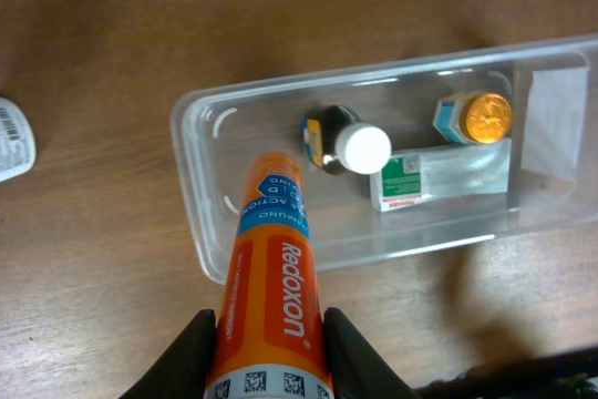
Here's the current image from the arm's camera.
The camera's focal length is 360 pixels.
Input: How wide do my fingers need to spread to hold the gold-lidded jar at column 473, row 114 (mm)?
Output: 41 mm.
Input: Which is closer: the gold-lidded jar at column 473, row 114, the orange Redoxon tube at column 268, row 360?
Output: The orange Redoxon tube.
